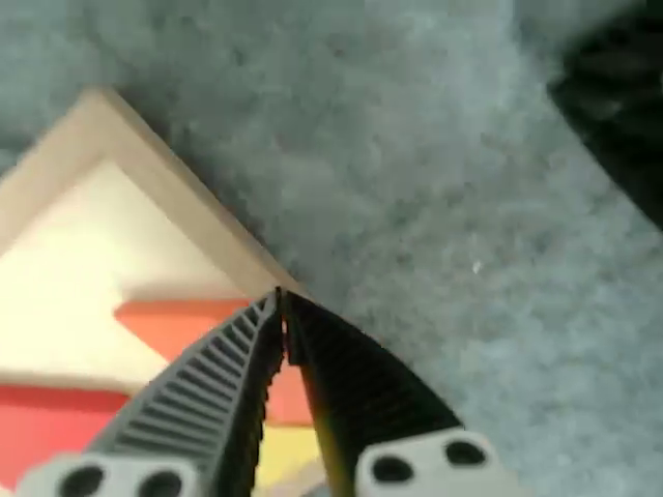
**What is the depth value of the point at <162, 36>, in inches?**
About 4.2 in

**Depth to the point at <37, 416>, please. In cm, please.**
About 13.8 cm

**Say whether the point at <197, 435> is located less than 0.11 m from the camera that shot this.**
Yes

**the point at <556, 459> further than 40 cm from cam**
No

